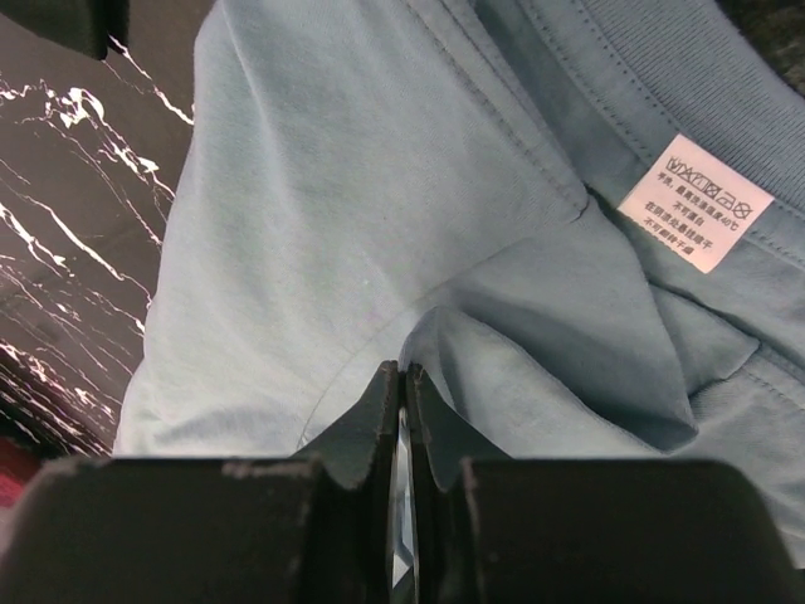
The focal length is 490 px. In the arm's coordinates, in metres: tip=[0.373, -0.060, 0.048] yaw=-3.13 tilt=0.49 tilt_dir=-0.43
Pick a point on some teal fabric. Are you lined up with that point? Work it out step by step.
Teal fabric: pixel (411, 169)
Spot straight below the gripper: (440, 313)
Error right in the picture ≈ -0.007 m
Error up in the picture ≈ 0.054 m
Picture right, in the arm's axes = (cos(yaw), sin(yaw)) = (cos(-3.13), sin(-3.13)) = (-1.000, -0.012)
Picture up, in the arm's axes = (-sin(yaw), cos(yaw)) = (0.012, -1.000)
Move = error right * picture right + error up * picture up = -0.007 * (-1.000, -0.012) + 0.054 * (0.012, -1.000) = (0.008, -0.054) m
Target = tip + move = (0.373, -0.060) + (0.008, -0.054) = (0.381, -0.114) m
Distance to move = sqrt(0.008^2 + (-0.054)^2) = 0.055 m
Lined up (within 0.02 m)? 0.055 >= 0.02, so no
